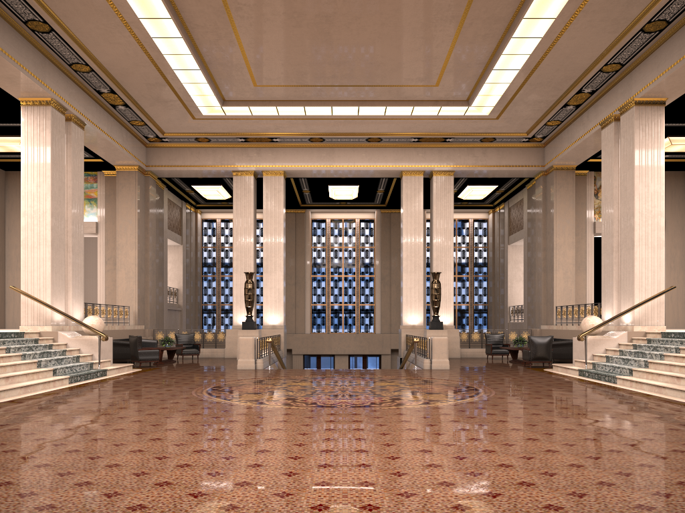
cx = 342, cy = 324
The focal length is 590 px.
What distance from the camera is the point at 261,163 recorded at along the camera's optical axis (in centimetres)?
1990

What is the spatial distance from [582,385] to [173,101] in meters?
12.9

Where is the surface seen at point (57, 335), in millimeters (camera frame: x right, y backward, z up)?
(-6579, -13591, -268)

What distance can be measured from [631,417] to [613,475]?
3.17m

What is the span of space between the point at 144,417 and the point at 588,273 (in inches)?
673

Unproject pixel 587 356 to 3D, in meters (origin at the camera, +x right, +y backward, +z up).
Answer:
(5.65, -13.59, -0.75)

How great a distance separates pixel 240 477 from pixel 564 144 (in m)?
17.1

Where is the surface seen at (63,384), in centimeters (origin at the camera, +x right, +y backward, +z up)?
(-517, -1092, -112)

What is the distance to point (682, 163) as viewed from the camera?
1927 centimetres

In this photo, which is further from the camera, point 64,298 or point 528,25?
point 64,298

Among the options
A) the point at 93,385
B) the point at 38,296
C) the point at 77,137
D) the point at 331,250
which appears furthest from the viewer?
the point at 331,250

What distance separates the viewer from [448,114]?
17.3 metres

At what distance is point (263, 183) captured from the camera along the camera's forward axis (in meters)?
20.1

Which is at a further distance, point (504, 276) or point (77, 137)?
point (504, 276)

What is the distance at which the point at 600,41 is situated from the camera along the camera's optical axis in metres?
12.9

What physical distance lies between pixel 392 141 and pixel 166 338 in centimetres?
972

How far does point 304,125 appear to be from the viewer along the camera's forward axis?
60.0ft

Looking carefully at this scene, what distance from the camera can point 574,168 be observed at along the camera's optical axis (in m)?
19.4

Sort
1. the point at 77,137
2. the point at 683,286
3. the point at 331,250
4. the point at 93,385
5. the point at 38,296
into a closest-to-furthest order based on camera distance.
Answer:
the point at 93,385, the point at 38,296, the point at 77,137, the point at 683,286, the point at 331,250

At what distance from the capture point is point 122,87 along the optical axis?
15296 mm

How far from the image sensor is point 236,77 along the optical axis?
15.0 metres

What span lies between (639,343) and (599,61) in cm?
660

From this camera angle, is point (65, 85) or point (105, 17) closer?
point (105, 17)
